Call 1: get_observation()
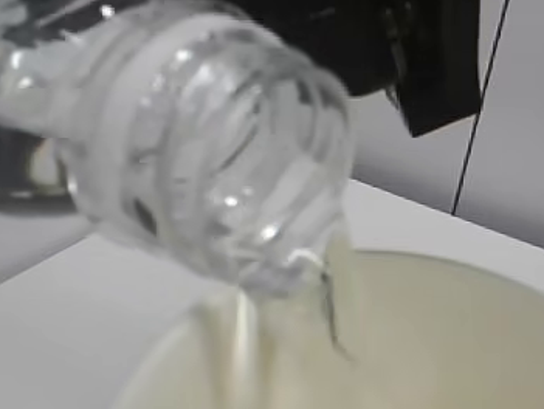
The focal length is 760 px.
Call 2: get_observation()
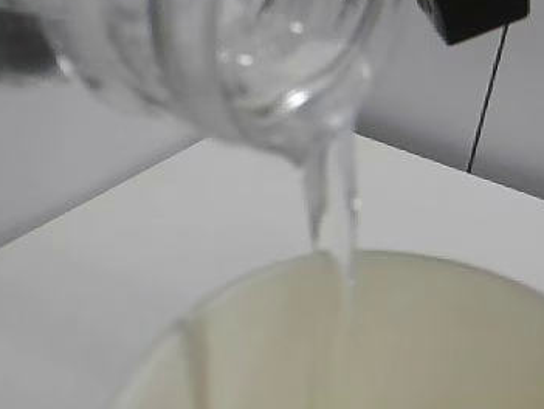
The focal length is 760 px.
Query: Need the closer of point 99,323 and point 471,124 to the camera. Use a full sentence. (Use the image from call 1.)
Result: Depth-wise, of point 99,323 and point 471,124, the nearer is point 99,323.
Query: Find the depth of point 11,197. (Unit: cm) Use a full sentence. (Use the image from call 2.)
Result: The distance between the lens and point 11,197 is 56.1 centimeters.
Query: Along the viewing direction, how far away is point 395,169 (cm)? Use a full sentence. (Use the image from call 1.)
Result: From the lens, point 395,169 is about 78.4 centimeters away.
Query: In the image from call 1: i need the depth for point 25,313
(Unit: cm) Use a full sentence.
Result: As far as I can tell, point 25,313 is 54.4 centimeters from the camera.
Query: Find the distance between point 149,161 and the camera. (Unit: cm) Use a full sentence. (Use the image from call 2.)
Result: Point 149,161 sits 68.6 centimeters from the camera.
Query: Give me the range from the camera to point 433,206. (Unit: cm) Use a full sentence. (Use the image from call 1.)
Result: Seen from the camera, point 433,206 lies at a depth of 77.7 centimeters.
